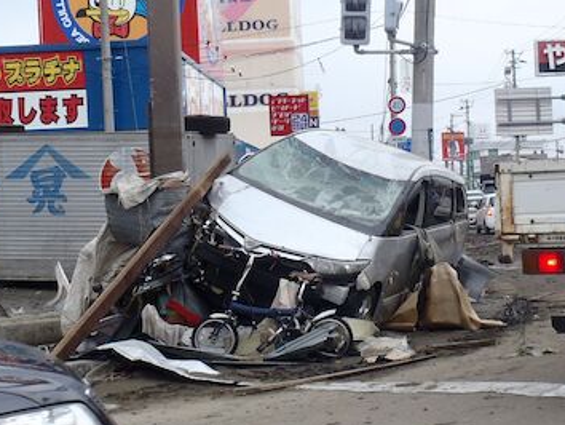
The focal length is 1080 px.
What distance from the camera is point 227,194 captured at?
1169 cm

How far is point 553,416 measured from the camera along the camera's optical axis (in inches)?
278

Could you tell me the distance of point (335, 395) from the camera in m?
8.39

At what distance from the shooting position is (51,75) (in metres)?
20.5

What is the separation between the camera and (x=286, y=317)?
9.77 m

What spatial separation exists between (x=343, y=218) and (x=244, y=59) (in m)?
52.4

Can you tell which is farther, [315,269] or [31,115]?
[31,115]

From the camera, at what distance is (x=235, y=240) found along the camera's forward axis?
10412mm

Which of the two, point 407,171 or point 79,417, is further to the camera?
point 407,171

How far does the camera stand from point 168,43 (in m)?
12.2

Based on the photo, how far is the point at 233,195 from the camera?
38.3ft

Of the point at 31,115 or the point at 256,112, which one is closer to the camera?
the point at 31,115

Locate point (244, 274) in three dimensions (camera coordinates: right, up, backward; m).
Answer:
(-0.34, -0.57, -10.07)

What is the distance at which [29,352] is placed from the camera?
4419 millimetres

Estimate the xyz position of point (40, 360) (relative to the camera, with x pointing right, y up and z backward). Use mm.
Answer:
(-931, -573, -4259)

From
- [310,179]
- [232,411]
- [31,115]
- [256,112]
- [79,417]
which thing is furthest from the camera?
[256,112]

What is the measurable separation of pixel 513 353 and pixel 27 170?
26.7ft

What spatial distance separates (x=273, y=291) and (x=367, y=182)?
229 centimetres

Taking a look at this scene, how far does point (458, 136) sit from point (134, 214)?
34.6 m

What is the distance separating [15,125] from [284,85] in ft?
142

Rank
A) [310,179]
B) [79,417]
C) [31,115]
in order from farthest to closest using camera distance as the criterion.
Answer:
1. [31,115]
2. [310,179]
3. [79,417]

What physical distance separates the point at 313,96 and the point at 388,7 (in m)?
32.9

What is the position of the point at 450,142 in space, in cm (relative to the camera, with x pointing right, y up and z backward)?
(689, 285, -4387)
